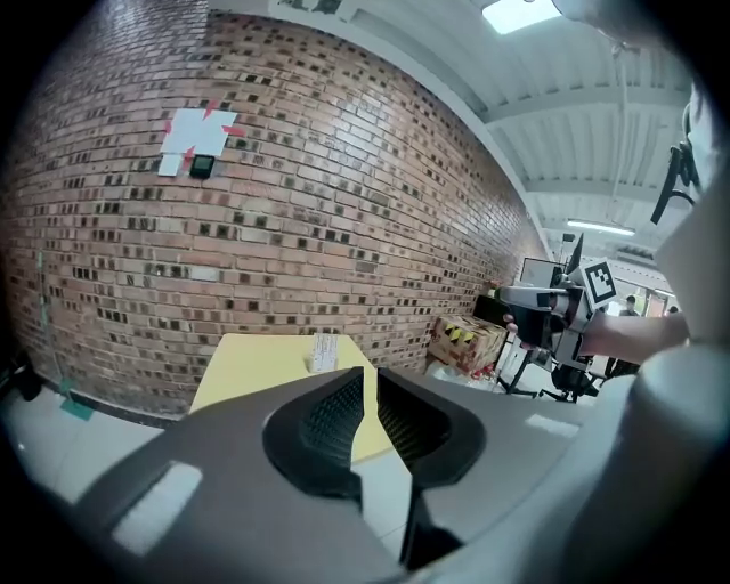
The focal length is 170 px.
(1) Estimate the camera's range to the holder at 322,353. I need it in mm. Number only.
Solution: 587
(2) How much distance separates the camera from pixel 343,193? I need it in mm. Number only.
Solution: 742
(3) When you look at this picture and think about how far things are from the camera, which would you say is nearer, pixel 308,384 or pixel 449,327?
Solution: pixel 308,384
